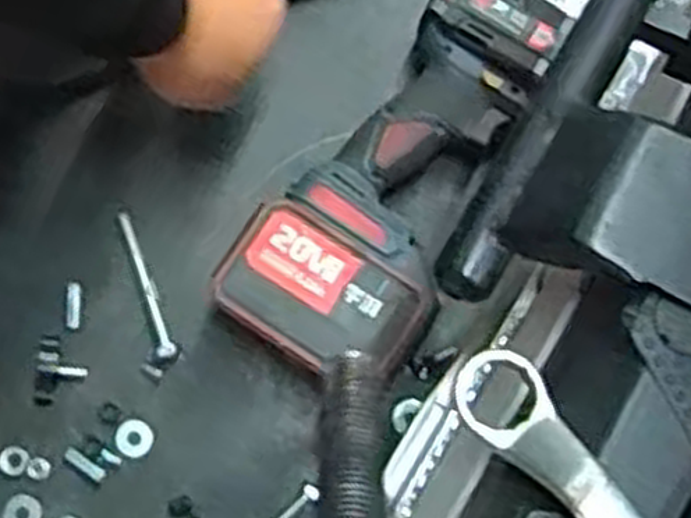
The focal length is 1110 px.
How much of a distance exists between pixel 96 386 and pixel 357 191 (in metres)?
0.198

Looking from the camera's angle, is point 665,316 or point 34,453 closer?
point 665,316

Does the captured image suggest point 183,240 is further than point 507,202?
Yes

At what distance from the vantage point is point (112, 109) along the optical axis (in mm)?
710

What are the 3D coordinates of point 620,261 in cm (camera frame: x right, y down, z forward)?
(8.5, 0.1, 34.1)

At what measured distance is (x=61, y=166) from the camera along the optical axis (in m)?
0.704

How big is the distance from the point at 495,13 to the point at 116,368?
314 mm

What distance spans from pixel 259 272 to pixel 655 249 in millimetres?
313

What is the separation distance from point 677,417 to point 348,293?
0.985 feet

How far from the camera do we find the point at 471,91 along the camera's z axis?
0.679 meters

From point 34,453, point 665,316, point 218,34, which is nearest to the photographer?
point 665,316

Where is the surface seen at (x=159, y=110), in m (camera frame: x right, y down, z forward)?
(-0.118, -0.094, 0.706)

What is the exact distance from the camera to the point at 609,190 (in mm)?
346

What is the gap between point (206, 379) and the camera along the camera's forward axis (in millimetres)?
675

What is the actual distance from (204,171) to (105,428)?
167mm

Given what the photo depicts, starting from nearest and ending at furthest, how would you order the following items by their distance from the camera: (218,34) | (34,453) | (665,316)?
(665,316), (218,34), (34,453)

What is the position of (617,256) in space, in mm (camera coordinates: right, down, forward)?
(84, -1, 341)

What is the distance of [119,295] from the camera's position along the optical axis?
684 mm

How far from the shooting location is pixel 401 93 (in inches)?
27.57

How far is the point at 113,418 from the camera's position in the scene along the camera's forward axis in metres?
0.675

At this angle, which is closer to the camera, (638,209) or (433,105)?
(638,209)

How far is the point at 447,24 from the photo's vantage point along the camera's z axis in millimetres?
672

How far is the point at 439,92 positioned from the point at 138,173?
7.66 inches
